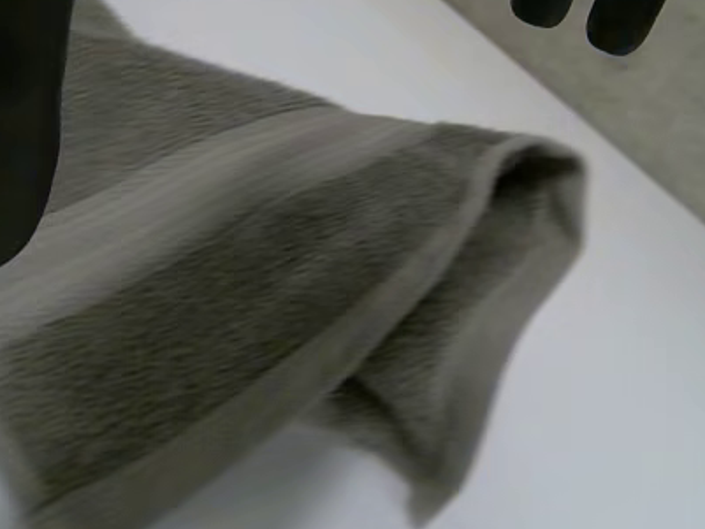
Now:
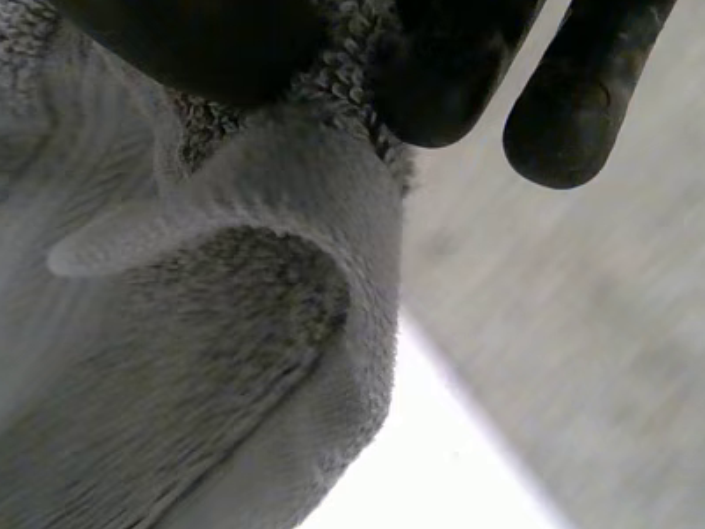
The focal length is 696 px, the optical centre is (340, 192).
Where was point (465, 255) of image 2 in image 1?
[649, 56]
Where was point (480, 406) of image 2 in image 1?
[681, 187]
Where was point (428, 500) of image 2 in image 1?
[669, 247]
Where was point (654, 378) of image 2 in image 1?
out of view
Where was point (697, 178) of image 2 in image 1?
out of view
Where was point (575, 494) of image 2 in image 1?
out of view
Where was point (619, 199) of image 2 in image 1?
out of view
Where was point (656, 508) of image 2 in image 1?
out of view
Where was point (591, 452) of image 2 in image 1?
out of view
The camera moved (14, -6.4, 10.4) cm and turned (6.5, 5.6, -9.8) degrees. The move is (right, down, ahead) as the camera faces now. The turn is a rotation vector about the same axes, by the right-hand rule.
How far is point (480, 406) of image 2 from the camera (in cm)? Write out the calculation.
In image 1: (681, 187)
Lens distortion: small
Without the rotation = (681, 187) rotated by (-6.5, -5.6, 9.8) degrees = (593, 315)
Parallax in x = 593 − 480 = 113 px
Pixels from centre = 593 − 340 = 253 px
Depth = (focal length × move right − pixels from centre × move ahead) ÷ parallax = (696 × 14 − 253 × 10.4) ÷ 113 = (9744 − 2631.2) ÷ 113 = 7112.8 ÷ 113 = 62.9 cm
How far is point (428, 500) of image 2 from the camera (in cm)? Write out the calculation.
In image 1: (669, 247)
Lens distortion: small
Without the rotation = (669, 247) rotated by (-6.5, -5.6, 9.8) degrees = (575, 372)
Parallax in x = 575 − 428 = 147 px
Pixels from centre = 575 − 340 = 235 px
Depth = (focal length × move right − pixels from centre × move ahead) ÷ parallax = (696 × 14 − 235 × 10.4) ÷ 147 = (9744 − 2444) ÷ 147 = 7300 ÷ 147 = 49.7 cm
